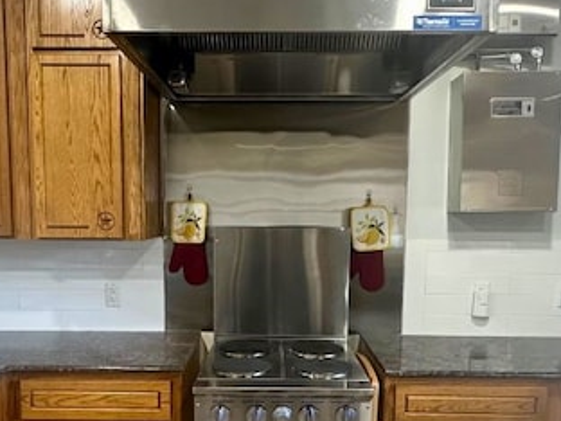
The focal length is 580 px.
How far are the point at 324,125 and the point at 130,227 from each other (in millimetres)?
1007

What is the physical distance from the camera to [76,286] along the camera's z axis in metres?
2.67

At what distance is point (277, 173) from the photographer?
2.71 m

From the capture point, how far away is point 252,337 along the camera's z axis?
2643mm

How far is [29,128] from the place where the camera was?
7.52 feet

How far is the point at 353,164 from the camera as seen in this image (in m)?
2.71

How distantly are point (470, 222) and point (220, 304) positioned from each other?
1.21 meters

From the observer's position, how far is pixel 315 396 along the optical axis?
2000 millimetres

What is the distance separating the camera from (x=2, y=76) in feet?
7.64

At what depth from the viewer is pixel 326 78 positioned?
2.25 meters

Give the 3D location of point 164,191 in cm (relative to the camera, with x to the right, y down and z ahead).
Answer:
(-54, -8, 270)

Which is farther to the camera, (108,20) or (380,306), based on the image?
(380,306)

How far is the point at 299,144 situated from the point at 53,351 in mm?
1403

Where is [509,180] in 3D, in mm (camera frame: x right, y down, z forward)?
(953, -114, 2475)

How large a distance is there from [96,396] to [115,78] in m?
1.23

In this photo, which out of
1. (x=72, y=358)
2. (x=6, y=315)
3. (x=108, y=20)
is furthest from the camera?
(x=6, y=315)

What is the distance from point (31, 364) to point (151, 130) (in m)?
1.09

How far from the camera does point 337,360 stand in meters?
2.30

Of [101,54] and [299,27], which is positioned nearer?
[299,27]

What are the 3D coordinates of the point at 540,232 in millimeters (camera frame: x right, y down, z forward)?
(1176, 112, 2675)

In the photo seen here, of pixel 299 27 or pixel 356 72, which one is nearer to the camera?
pixel 299 27

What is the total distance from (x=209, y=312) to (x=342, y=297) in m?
0.63

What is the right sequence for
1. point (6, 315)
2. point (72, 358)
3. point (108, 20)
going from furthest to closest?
point (6, 315) → point (72, 358) → point (108, 20)
